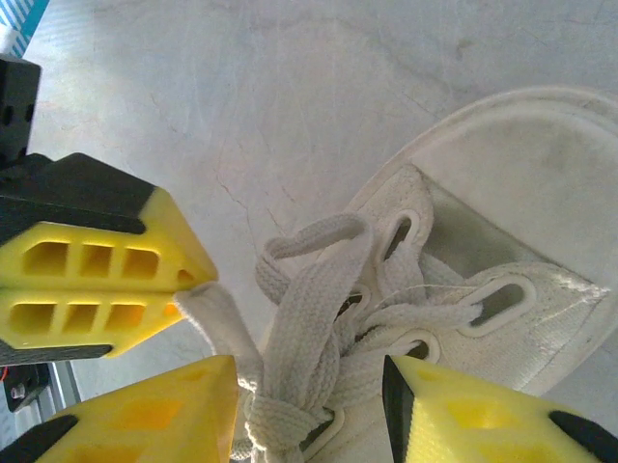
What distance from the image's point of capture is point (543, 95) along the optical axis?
11.2cm

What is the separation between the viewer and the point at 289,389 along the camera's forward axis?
0.104 meters

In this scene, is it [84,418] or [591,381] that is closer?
[84,418]

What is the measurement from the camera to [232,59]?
0.250 meters

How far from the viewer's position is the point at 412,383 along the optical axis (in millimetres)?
74

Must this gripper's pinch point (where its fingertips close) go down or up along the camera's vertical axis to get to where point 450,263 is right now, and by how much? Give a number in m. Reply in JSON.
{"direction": "up", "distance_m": 0.025}

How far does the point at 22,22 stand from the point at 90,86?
22.9cm

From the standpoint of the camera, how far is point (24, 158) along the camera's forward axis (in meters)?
0.128

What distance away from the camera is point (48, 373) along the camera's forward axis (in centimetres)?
35.3

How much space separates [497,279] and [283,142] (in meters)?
0.148

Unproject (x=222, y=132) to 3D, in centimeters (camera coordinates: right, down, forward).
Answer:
(-5.4, -6.6, 25.0)

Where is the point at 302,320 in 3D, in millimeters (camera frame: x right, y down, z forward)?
(-1, 25, 109)

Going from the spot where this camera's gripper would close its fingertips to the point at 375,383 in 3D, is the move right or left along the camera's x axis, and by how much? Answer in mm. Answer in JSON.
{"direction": "right", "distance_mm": 19}

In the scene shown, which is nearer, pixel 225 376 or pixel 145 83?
pixel 225 376

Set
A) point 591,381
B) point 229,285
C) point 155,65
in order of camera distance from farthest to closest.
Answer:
point 155,65 > point 229,285 > point 591,381

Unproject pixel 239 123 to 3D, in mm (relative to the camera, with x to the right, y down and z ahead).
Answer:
(-41, -70, 242)

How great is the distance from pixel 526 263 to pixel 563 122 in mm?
41

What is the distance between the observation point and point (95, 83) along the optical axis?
1.129ft

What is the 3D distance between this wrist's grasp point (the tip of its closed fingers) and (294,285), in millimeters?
28

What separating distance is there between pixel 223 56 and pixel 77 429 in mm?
246

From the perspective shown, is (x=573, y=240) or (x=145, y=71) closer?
(x=573, y=240)

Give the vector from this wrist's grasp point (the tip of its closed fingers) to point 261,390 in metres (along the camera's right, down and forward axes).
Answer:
(-0.013, 0.008, 0.010)

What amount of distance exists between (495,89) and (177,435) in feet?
0.566

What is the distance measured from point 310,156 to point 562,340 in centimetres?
14.6

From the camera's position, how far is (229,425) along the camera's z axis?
87 millimetres

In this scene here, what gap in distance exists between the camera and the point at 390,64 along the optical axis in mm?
189

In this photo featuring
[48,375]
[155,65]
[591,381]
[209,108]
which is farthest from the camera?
[48,375]
